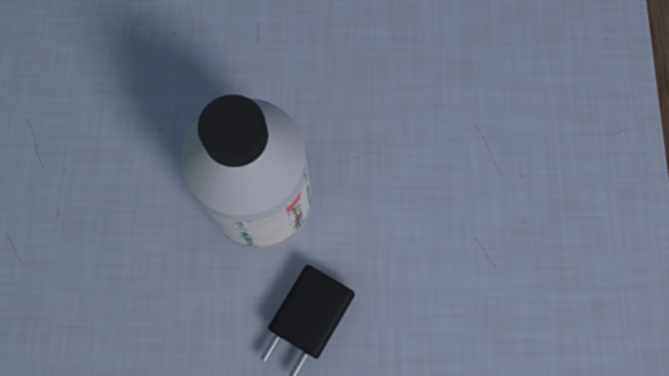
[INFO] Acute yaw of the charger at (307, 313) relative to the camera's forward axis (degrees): 31°
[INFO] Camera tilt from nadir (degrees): 16°
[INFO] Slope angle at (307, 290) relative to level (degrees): 0°
